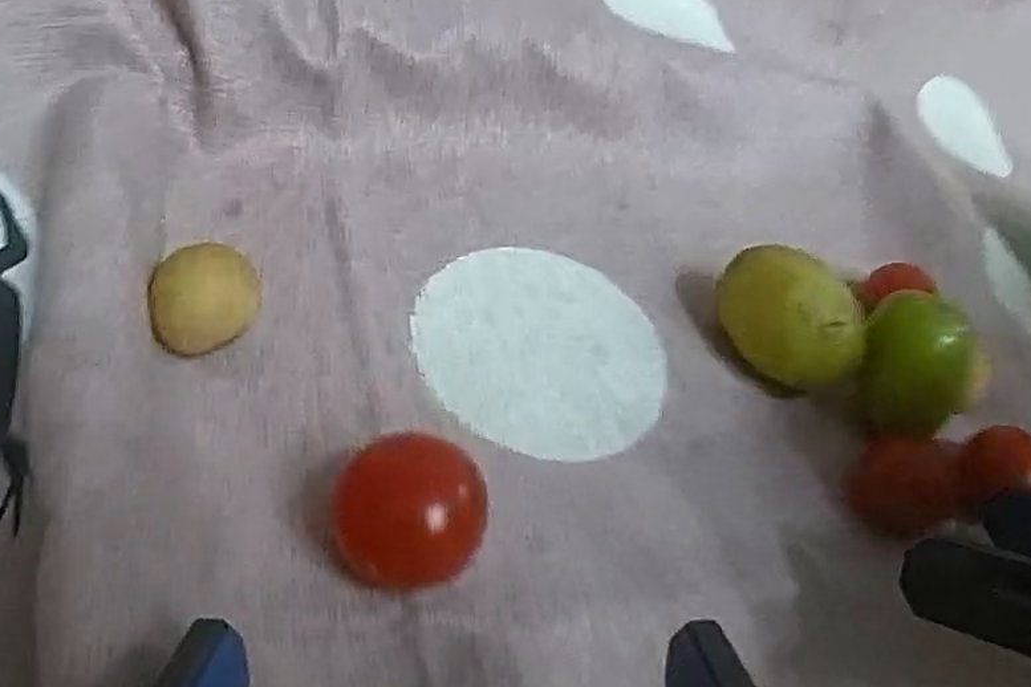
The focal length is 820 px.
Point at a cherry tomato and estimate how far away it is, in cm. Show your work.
Pixel: (412, 499)
Opposite edges: (409, 433), (409, 589)
Apparent span = 589 - 433 = 156 px
True span ≈ 3.0 cm
Distance from the camera = focal length × true span / apparent span = 820 × 3.0 / 156 = 15.8 cm
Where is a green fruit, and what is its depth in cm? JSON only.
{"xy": [787, 313], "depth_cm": 19.9}
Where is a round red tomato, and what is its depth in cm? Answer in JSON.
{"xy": [1001, 456], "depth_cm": 19.3}
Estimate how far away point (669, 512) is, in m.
0.186
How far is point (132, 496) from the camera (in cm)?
13.0
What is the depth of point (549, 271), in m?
0.226
